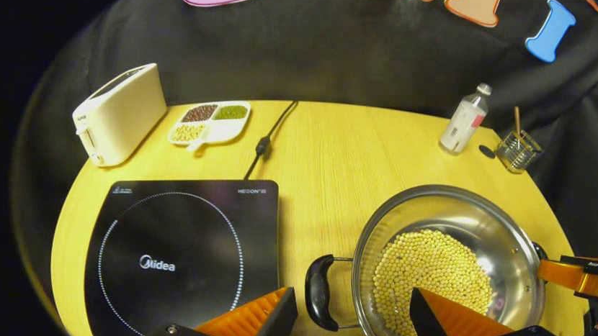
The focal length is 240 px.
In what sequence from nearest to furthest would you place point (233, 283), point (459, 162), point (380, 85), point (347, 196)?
point (233, 283)
point (347, 196)
point (459, 162)
point (380, 85)

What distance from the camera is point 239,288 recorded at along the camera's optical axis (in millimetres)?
172

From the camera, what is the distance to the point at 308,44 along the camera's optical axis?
405mm

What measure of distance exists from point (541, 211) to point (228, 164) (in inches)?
25.64

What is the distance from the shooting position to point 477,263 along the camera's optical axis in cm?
21.1

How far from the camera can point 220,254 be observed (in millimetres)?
196

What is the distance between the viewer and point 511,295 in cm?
14.7

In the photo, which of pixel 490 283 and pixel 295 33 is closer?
pixel 490 283

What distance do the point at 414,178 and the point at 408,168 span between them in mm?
27

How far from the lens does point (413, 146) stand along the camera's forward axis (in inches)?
16.60

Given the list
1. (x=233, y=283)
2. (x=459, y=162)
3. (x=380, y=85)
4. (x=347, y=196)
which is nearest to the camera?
(x=233, y=283)

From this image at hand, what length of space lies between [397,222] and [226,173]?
0.260m

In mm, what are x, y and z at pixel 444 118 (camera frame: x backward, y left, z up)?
(-522, -383, 169)

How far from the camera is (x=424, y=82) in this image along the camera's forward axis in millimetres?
449

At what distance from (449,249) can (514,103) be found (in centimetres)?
56.2

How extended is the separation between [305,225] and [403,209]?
0.411 feet

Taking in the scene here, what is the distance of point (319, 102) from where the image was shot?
0.523 metres

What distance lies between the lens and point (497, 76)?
369 mm

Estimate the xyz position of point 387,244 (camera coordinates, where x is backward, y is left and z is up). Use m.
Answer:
(-0.246, -0.104, -0.105)

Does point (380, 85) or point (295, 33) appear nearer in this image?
point (295, 33)

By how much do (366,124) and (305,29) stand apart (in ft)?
0.876

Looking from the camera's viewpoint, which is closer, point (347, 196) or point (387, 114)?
point (347, 196)

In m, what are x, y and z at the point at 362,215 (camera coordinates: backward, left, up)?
(-0.298, -0.085, -0.074)
